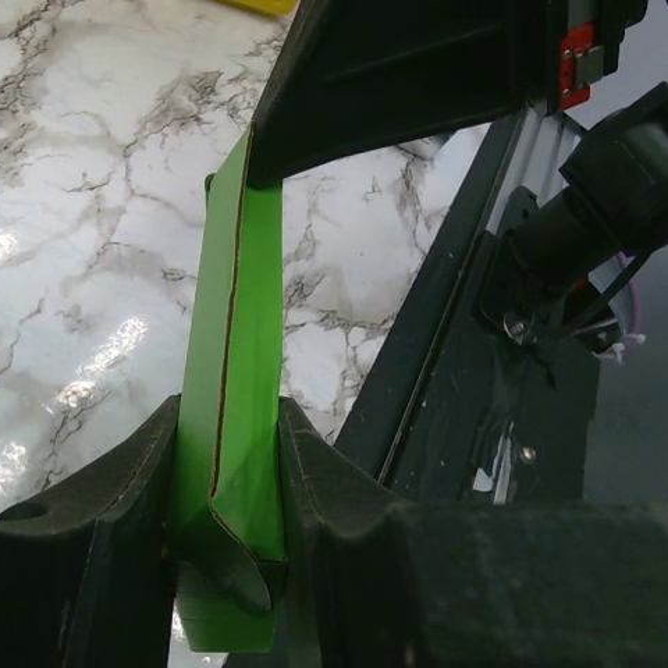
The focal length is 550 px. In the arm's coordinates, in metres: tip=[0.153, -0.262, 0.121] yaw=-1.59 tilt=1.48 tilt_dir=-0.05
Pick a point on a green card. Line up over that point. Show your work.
Green card: at (240, 419)
Spot straight below the gripper: (230, 409)
Offset right in the image ≈ -0.007 m
Offset up in the image ≈ -0.015 m
Image right, in the arm's axes = (cos(yaw), sin(yaw)) = (cos(-1.59), sin(-1.59)) = (-0.019, -1.000)
Image up, in the arm's axes = (-sin(yaw), cos(yaw)) = (1.000, -0.019)
Move = offset right * image right + offset up * image up = -0.007 * (-0.019, -1.000) + (-0.015) * (1.000, -0.019) = (-0.015, 0.007) m
New position = tip + move = (0.153, -0.262) + (-0.015, 0.007) = (0.138, -0.255) m
Distance to move = sqrt((-0.015)^2 + 0.007^2) = 0.017 m
Already lined up (within 0.02 m)? 0.017 < 0.02, so yes
